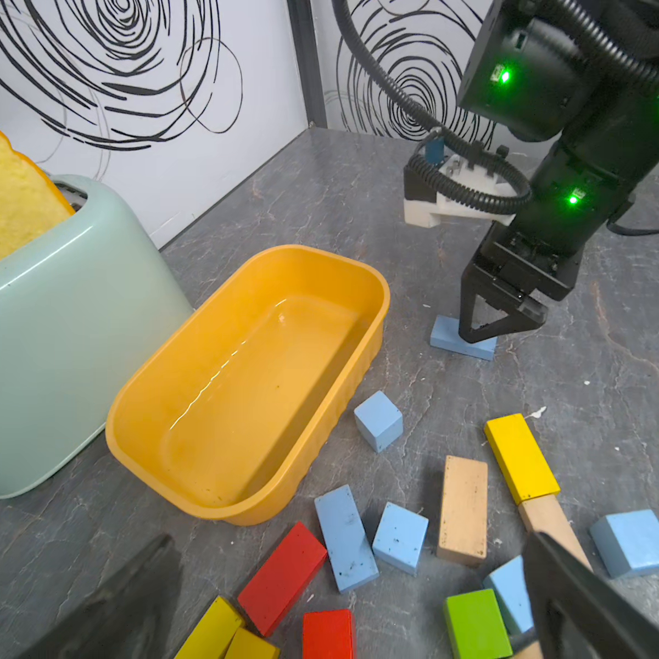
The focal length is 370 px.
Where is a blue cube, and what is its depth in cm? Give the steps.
Location: (377, 417)
Opposite edges: (364, 402), (394, 440)
Span in the image = sqrt((394 - 364)^2 + (440 - 402)^2) = 48 px
Physical span ≈ 3.9 cm
Depth = focal length * physical span / span in the image = 370 * 3.9 / 48 = 30.1 cm
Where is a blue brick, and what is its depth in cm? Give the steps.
Location: (351, 557)
Opposite edges: (326, 545), (365, 532)
Span in the image = sqrt((365 - 326)^2 + (545 - 532)^2) = 41 px
Physical span ≈ 2.9 cm
Depth = focal length * physical span / span in the image = 370 * 2.9 / 41 = 26.2 cm
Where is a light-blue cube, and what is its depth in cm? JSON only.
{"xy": [634, 545], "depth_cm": 22.8}
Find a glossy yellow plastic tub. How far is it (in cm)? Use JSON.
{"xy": [223, 417], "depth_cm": 34.5}
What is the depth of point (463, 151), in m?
0.273
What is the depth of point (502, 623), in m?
0.212
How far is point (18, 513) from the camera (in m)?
0.317
